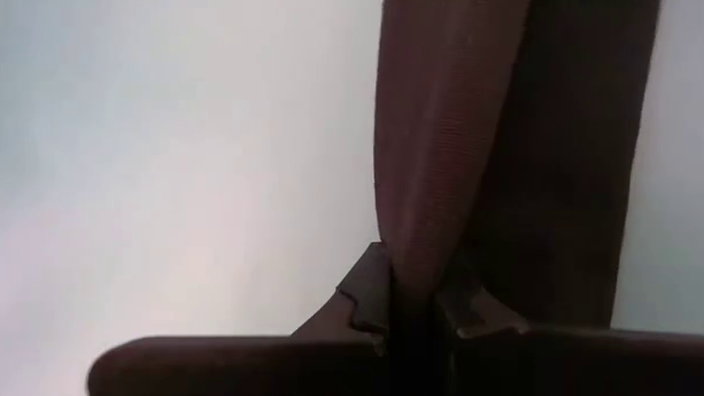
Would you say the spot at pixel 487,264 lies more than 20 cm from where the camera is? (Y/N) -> N
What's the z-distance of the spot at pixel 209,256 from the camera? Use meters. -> It's about 0.143 m away.
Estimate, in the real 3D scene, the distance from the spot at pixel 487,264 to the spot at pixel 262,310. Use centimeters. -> Around 7.8 cm, point to point.
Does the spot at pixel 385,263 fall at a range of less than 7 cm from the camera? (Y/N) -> N
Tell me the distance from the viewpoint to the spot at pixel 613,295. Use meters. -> Estimated at 0.118 m.
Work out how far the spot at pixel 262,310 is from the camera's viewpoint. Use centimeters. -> Roughly 13.2 cm.
